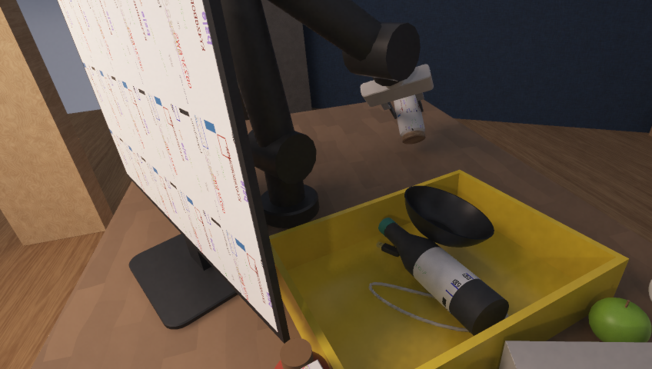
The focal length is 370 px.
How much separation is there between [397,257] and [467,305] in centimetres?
17.6

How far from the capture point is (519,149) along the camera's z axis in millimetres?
2516

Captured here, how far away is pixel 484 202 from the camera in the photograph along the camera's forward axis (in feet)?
2.183

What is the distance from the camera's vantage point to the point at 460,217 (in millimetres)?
611

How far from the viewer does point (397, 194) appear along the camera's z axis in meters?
0.656

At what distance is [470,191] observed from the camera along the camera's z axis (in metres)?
0.688

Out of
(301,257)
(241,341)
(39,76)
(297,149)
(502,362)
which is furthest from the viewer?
(39,76)

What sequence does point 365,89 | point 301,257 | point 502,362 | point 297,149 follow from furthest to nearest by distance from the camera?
point 365,89 > point 297,149 > point 301,257 > point 502,362

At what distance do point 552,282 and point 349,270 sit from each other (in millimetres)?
300

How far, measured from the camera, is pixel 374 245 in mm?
651

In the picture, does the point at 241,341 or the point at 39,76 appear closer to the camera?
the point at 241,341

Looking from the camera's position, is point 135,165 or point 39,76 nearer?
point 135,165

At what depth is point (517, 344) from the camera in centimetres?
39.2

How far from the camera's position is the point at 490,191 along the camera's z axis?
64.4 centimetres

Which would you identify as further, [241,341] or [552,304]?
[241,341]

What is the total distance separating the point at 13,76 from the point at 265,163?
1.673 m

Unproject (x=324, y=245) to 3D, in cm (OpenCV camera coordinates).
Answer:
(-0.3, 10.4, 62.8)

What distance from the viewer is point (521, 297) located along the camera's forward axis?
0.524m

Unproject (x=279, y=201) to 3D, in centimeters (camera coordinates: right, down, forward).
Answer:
(-9.1, 3.2, 72.1)

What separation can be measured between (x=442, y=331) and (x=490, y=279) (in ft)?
0.426

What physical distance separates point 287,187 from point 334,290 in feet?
0.745

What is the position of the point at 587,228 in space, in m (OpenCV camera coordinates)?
(0.456, 0.077, 0.644)

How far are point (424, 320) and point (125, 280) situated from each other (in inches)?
19.48
